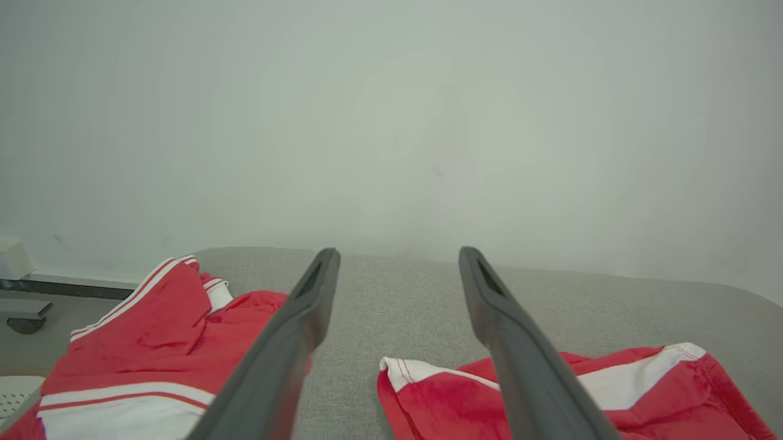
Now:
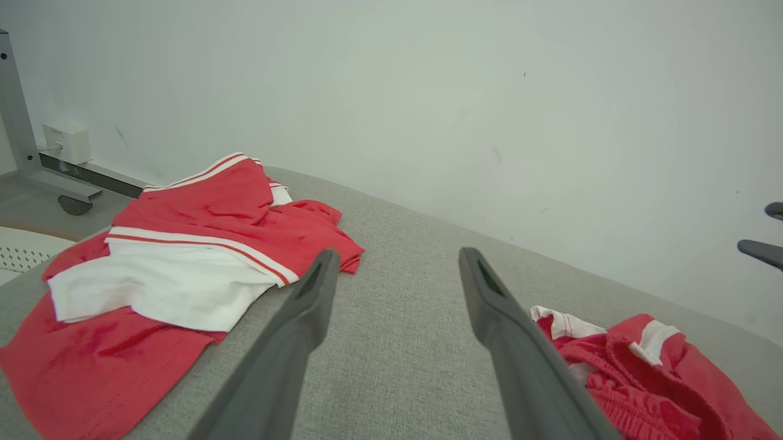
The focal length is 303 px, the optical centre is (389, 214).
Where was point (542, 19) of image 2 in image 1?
[452, 37]
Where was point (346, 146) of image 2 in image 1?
[293, 198]
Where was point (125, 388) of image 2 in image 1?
out of view
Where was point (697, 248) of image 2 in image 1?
[650, 211]
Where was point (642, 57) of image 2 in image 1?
[554, 51]
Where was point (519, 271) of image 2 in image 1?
hidden
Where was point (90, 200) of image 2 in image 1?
[41, 315]
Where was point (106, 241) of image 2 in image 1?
[39, 415]
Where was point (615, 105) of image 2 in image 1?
[541, 101]
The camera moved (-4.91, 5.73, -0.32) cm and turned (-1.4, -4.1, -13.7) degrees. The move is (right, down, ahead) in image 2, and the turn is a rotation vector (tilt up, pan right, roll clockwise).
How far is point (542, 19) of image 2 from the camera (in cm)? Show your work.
Match in image 1: (452, 37)
Lens distortion: too large to triangulate
Depth by eye ≈ 52.7 cm
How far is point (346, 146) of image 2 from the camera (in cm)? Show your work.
Match in image 1: (293, 198)
Lens distortion: small
With the camera's turn undone = (293, 198) rotated by (1.4, 4.1, 13.7) degrees = (323, 172)
Disparity in y = 172 − 146 = 26 px
Pixels from centre = 172 − 214 = -42 px
Depth = (focal length × move down − pixels from centre × move ahead) / disparity = (303 × 5.73 − (-42) × (-0.32)) / 26 = (1736.19 − 13.44) / 26 = 1722.75 / 26 = 66.3 cm
